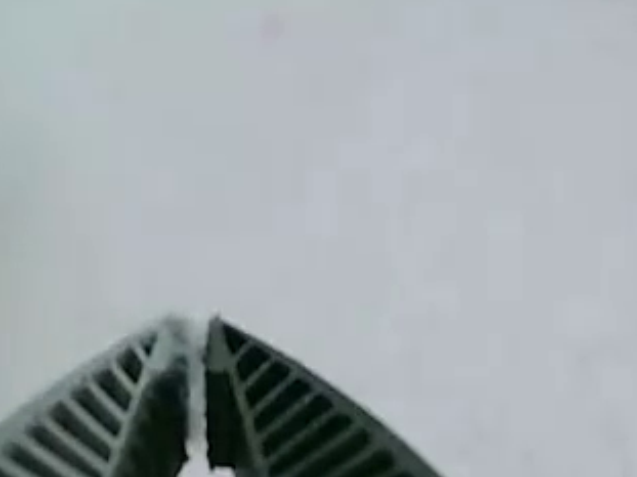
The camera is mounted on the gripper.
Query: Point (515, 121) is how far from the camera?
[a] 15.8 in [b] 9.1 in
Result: [a]
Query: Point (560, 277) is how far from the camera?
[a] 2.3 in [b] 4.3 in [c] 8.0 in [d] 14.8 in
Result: [d]
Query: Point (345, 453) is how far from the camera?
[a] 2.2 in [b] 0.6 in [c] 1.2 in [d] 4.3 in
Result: [d]
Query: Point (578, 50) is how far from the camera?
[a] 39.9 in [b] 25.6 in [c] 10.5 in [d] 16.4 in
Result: [d]
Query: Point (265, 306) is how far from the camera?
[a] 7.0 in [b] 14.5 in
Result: [b]
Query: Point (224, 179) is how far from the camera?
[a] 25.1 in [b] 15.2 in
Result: [b]
